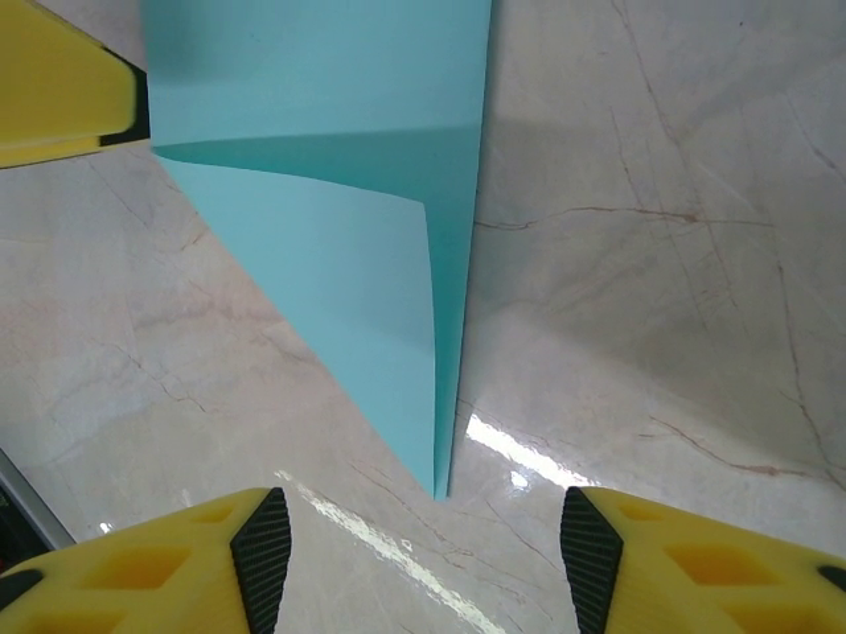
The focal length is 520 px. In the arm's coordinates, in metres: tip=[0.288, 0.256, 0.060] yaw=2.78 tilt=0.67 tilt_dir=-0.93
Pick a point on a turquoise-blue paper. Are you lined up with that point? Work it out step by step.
Turquoise-blue paper: at (319, 122)
Where the gripper would land if lowered straight down: (532, 433)
Offset right in the image ~ -0.065 m
Offset up in the image ~ 0.087 m
Image right, in the arm's axes = (cos(yaw), sin(yaw)) = (cos(2.78), sin(2.78)) = (-0.935, 0.354)
Image up, in the arm's axes = (-sin(yaw), cos(yaw)) = (-0.354, -0.935)
Move = offset right * image right + offset up * image up = -0.065 * (-0.935, 0.354) + 0.087 * (-0.354, -0.935) = (0.030, -0.104) m
New position = tip + move = (0.288, 0.256) + (0.030, -0.104) = (0.318, 0.152) m
Distance to move = sqrt(0.030**2 + (-0.104)**2) = 0.108 m
Lined up (within 0.02 m)? 0.108 >= 0.02, so no
